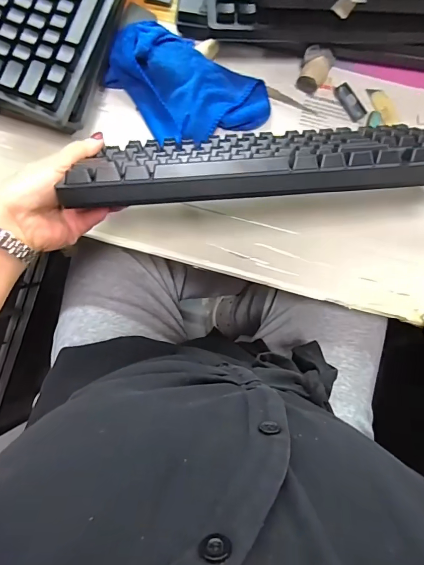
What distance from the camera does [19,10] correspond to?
1.222ft

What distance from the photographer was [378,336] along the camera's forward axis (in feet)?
1.682

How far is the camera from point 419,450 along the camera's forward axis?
62.1 centimetres

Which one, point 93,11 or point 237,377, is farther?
point 93,11

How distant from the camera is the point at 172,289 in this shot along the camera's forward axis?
0.642 meters

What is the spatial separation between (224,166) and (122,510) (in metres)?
0.254

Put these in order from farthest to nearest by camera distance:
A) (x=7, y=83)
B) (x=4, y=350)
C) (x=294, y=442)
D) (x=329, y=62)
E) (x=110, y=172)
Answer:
(x=4, y=350) > (x=329, y=62) > (x=7, y=83) > (x=110, y=172) > (x=294, y=442)

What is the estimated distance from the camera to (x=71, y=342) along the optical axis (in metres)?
0.515

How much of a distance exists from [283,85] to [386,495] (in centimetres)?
46.6

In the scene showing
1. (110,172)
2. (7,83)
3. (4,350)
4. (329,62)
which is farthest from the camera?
(4,350)

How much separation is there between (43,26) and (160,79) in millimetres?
129

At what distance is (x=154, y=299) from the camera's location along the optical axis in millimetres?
575

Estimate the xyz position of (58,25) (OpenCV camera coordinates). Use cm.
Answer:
(-15.9, -26.5, 37.9)

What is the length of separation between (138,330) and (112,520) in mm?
382

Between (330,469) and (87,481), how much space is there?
0.124 meters

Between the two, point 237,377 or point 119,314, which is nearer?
point 237,377

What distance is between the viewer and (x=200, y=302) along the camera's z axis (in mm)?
1164

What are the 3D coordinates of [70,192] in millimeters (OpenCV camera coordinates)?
(-118, -75, 304)

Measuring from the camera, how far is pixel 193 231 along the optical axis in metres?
0.471

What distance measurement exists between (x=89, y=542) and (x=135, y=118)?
17.77 inches

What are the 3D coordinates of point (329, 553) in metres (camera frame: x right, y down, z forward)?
(0.049, 0.112, 0.152)

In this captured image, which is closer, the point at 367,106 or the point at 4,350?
the point at 367,106

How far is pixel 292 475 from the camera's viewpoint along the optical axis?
0.609 ft
